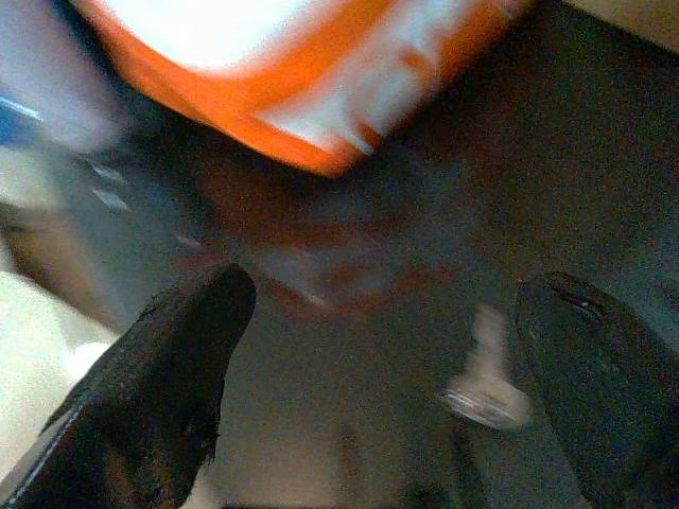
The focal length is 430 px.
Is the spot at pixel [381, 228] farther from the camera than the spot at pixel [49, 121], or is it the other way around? The spot at pixel [49, 121]
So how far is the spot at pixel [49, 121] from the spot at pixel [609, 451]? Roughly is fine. Around 35 cm
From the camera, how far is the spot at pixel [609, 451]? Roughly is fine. Around 7 cm
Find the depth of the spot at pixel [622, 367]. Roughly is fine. Around 7 cm
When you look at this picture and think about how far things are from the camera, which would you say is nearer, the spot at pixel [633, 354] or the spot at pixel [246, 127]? The spot at pixel [633, 354]
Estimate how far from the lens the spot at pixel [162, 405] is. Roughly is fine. Around 6 cm
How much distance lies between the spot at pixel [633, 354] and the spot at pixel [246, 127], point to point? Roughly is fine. Around 20 cm
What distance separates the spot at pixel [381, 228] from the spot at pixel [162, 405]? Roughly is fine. Around 19 cm
